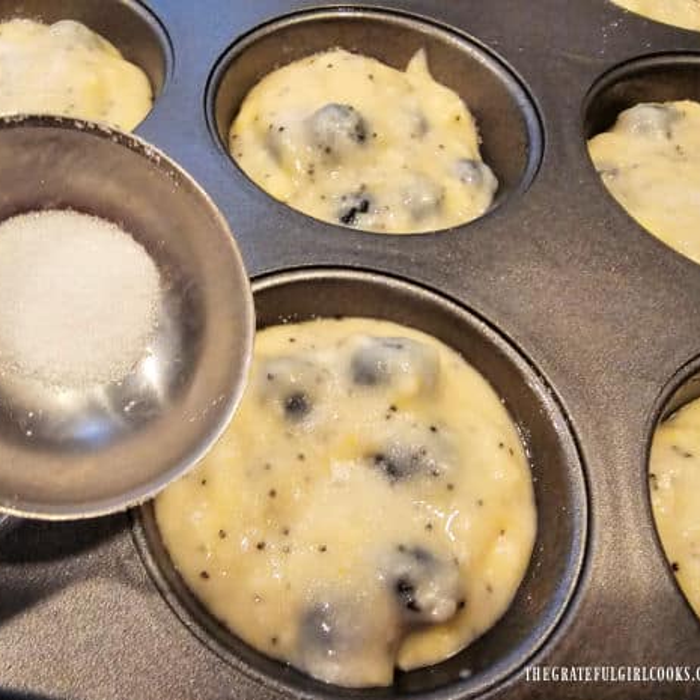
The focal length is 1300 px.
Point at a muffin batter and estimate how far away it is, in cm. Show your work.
Location: (357, 503)
Edges: (252, 645), (462, 359)
Size in pixels = √((462 − 252)² + (645 − 359)²) = 355 px
True size ≈ 5.5 cm
Distance = focal length × true size ÷ size in pixels = 1300 × 5.5 ÷ 355 = 20.1 cm
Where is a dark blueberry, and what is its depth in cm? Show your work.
Location: (422, 584)
Edges: (396, 548), (447, 617)
Size in pixels = √((447 − 396)² + (617 − 548)²) = 86 px
True size ≈ 1.3 cm
Distance = focal length × true size ÷ size in pixels = 1300 × 1.3 ÷ 86 = 19.7 cm
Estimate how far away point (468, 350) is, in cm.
22.0
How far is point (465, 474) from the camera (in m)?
0.204
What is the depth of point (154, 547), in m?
0.194
